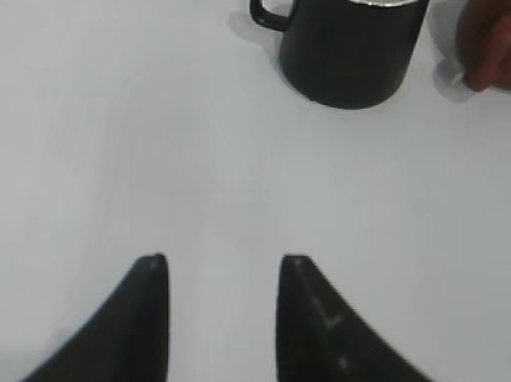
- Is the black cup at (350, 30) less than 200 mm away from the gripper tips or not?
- nope
